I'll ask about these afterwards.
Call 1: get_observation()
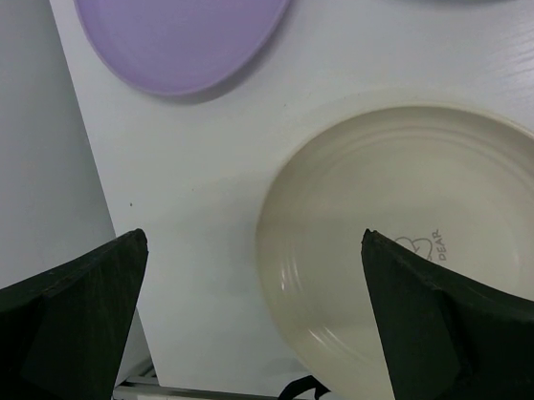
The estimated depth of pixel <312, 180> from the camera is 25.6 cm.
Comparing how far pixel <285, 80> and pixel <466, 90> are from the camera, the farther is pixel <285, 80>.
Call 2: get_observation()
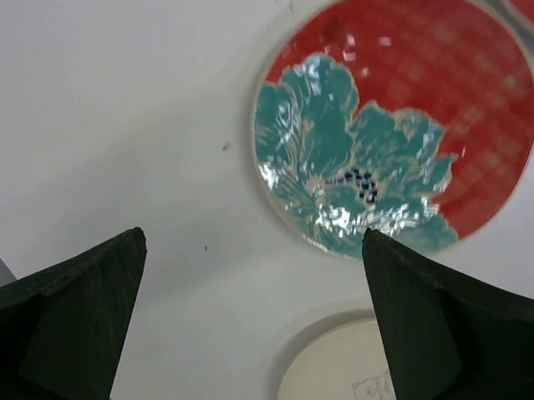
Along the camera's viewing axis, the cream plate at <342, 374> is 38.4 cm out.
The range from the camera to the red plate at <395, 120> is 29.7 cm.
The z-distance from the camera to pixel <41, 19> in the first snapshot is 40.7 cm.
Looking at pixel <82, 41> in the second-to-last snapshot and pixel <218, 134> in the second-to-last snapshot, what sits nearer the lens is pixel <218, 134> in the second-to-last snapshot.
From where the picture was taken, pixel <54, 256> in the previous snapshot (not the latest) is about 38.7 cm away.
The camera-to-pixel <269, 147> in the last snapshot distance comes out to 29.8 cm.
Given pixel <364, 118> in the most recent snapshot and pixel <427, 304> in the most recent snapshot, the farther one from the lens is pixel <364, 118> in the most recent snapshot.
